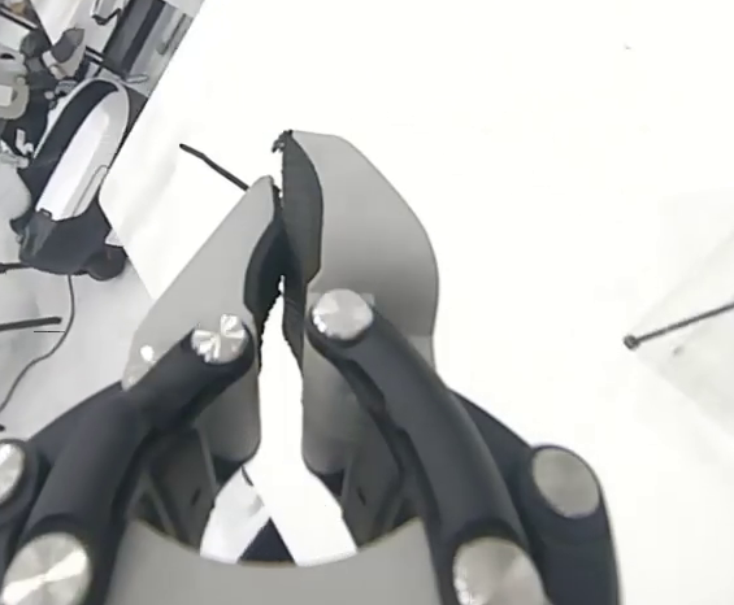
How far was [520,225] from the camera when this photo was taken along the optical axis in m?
0.347

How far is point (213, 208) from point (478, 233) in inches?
12.61

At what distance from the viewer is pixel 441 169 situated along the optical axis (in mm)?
394

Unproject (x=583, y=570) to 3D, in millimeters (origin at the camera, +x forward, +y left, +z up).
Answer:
(72, -23, -27)

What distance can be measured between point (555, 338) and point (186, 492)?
0.871 feet

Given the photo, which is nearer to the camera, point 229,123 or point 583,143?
point 583,143

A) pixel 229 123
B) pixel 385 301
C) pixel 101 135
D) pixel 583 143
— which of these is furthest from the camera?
pixel 101 135

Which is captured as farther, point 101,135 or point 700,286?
point 101,135

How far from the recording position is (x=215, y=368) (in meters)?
0.083

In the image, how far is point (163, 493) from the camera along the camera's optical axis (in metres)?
0.080

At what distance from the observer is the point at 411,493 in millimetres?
77

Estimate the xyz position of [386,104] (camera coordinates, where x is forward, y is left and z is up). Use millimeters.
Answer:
(440, -15, 159)

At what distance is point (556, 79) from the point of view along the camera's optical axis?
34.3 cm

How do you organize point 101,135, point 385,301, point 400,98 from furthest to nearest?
point 101,135, point 400,98, point 385,301

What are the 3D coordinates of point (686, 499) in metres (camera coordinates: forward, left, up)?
(0.273, -0.130, -0.075)

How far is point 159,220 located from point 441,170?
399mm

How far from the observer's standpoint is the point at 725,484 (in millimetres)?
264

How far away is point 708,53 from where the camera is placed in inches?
11.27

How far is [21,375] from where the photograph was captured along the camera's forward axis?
7.675 ft

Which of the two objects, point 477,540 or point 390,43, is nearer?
point 477,540

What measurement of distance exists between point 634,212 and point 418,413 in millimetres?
268

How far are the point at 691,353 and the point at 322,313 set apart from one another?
0.241 meters

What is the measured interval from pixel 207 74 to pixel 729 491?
61.0cm
